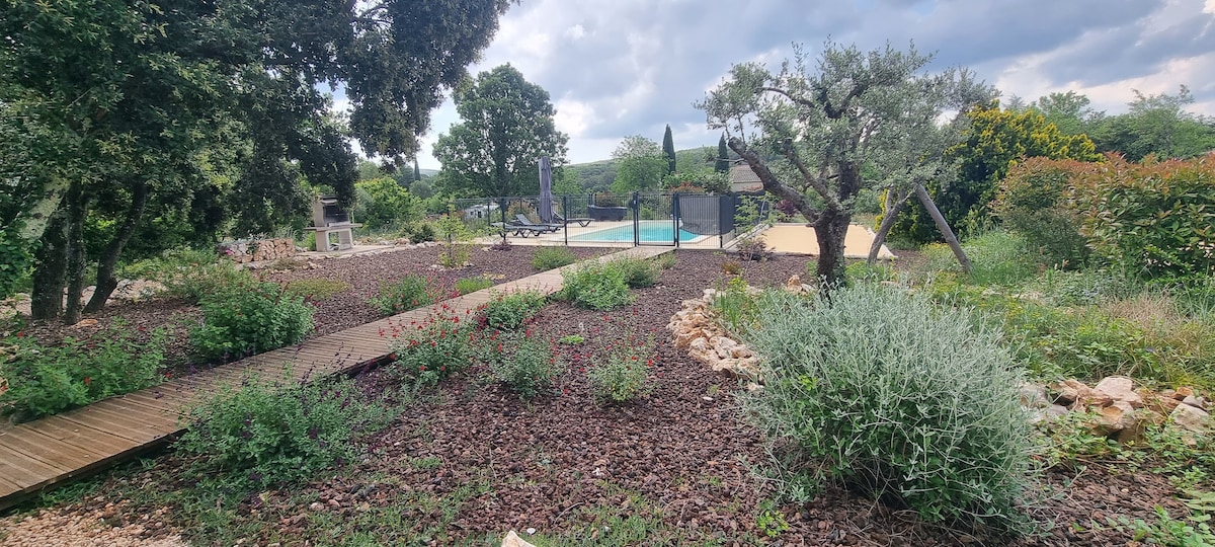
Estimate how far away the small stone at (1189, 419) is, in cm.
253.1
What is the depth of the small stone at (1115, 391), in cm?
284.4
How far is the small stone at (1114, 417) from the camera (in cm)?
256.2
